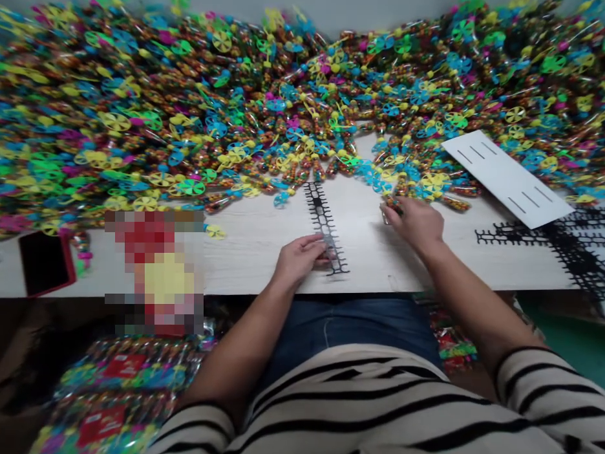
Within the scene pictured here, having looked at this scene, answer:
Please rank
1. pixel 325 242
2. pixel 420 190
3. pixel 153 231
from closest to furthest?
1. pixel 153 231
2. pixel 325 242
3. pixel 420 190

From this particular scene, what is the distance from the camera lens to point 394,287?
14.28 inches

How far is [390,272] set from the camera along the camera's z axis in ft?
1.217

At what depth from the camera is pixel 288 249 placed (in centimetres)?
34.2

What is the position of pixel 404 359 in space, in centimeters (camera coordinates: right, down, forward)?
(14.7, 25.3, 28.0)

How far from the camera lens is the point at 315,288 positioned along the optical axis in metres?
0.381

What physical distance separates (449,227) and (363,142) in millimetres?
339

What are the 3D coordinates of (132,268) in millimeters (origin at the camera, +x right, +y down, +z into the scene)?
(-304, 100, 427)

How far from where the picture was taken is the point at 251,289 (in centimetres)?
41.8

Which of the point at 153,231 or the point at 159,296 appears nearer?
the point at 153,231

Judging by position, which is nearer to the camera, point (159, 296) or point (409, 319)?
point (409, 319)

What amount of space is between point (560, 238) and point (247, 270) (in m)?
0.657

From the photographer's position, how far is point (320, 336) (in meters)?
0.338

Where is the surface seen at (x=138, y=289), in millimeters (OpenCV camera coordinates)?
(-297, 152, 432)

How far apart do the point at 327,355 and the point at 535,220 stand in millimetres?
506

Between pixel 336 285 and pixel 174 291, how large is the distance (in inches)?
12.52

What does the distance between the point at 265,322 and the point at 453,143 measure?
0.593m

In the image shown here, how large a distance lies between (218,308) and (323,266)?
0.516m

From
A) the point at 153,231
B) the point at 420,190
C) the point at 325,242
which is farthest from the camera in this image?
the point at 420,190

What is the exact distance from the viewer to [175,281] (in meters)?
0.447

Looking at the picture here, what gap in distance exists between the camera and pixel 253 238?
0.439 metres

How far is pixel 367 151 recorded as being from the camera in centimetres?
47.9
